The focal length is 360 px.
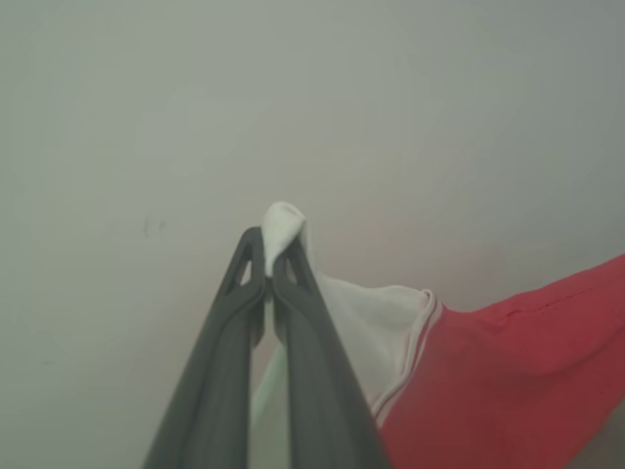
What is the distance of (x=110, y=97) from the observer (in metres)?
0.291

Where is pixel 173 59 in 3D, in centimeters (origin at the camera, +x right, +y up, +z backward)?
(-11.8, 15.0, -29.0)

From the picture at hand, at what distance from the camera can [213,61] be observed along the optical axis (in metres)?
0.298

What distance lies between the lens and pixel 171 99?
298mm

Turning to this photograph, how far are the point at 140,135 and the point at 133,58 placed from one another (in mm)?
67

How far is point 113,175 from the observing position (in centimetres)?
30.9

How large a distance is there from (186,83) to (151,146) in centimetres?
6.4

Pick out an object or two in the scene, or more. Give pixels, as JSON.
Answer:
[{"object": "white sleeve", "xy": [283, 220]}]

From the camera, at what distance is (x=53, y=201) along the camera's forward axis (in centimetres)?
30.4

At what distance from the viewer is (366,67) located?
0.345m

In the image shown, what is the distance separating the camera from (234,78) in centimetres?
30.8

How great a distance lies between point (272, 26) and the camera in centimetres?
30.6

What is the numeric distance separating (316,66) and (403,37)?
98mm

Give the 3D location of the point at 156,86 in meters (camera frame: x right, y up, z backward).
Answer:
(-0.133, 0.128, -0.290)
